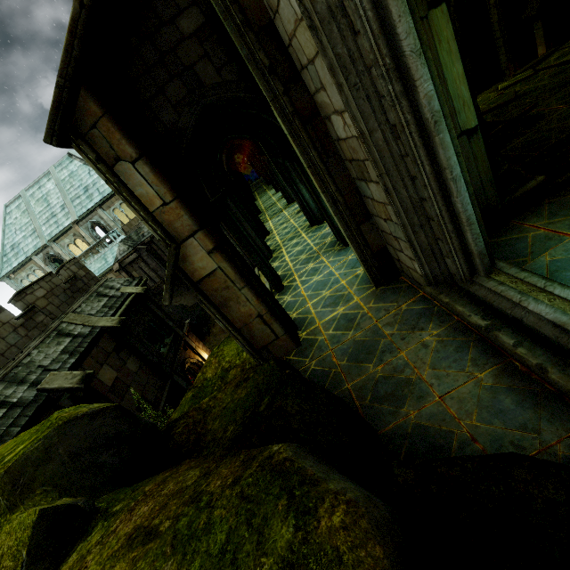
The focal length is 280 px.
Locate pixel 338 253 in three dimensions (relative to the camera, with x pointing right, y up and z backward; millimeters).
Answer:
(1598, 938, -8453)

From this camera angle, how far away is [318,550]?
1534 mm

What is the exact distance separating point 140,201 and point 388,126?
3.76 meters

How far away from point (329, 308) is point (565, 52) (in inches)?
572

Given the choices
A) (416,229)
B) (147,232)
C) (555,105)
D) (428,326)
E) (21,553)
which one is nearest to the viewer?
(21,553)

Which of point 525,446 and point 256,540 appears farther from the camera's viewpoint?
point 525,446

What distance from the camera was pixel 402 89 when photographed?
3.00 meters

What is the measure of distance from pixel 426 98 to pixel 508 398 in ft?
11.4

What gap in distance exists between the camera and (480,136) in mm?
4043

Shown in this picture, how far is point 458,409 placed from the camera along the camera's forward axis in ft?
11.5

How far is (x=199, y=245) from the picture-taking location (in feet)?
16.3

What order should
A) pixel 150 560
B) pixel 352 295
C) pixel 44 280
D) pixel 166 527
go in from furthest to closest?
1. pixel 44 280
2. pixel 352 295
3. pixel 166 527
4. pixel 150 560

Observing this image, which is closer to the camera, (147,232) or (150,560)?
(150,560)

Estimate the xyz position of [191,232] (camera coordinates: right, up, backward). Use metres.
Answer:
(-1.58, 0.89, -4.85)

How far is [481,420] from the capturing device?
10.8 ft

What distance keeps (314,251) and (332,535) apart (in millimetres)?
8383

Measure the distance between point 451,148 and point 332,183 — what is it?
2.05m

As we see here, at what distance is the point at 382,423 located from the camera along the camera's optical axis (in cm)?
390

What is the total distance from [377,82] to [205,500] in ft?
14.7

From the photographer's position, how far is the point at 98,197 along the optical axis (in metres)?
29.7

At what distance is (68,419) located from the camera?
3770 mm

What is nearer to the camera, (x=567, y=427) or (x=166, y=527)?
(x=166, y=527)

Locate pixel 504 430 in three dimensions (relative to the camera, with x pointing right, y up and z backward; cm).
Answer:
(238, -158, -309)
